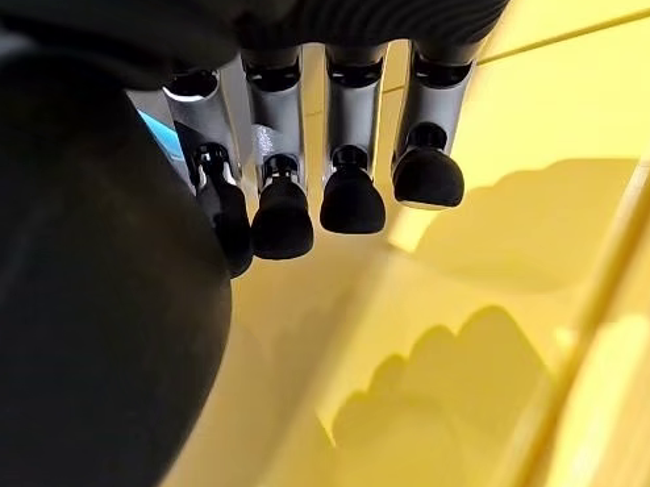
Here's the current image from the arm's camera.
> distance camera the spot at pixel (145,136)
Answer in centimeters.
It's about 7.0 centimeters away.
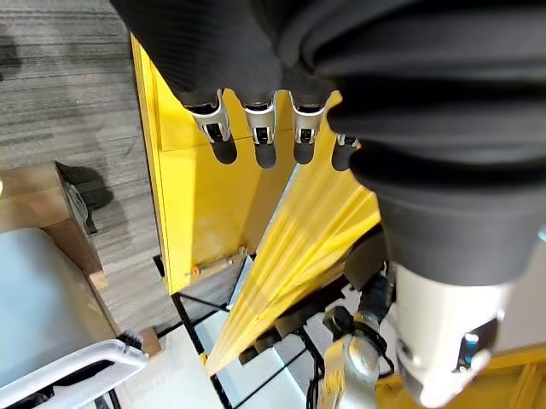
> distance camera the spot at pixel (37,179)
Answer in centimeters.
It's about 67.1 centimeters away.
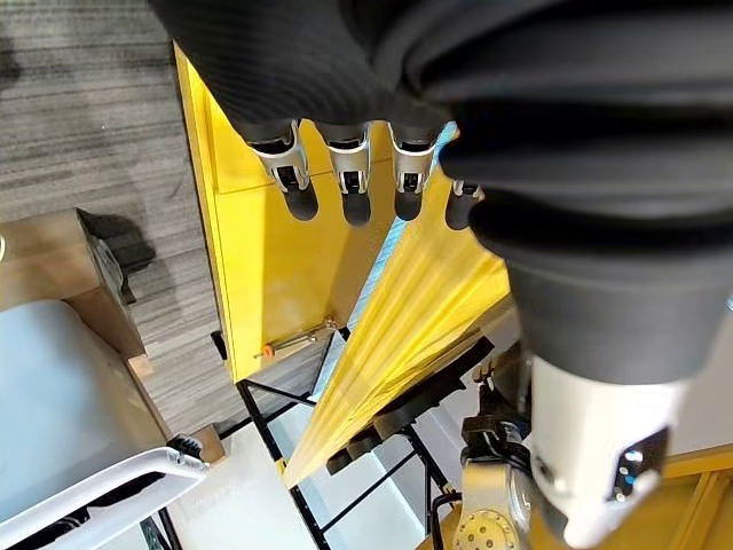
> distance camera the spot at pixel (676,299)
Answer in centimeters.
It's about 6.3 centimeters away.
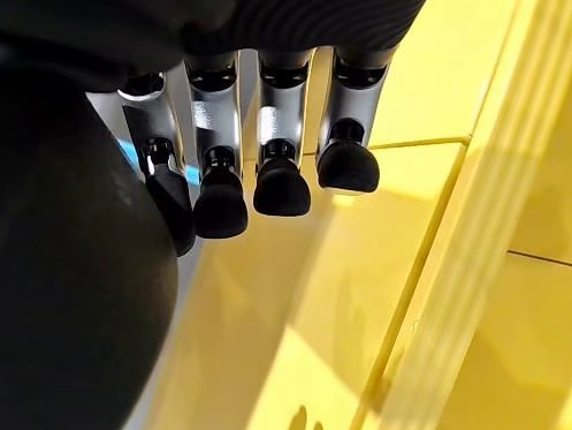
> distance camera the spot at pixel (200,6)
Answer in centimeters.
It's about 6.2 centimeters away.
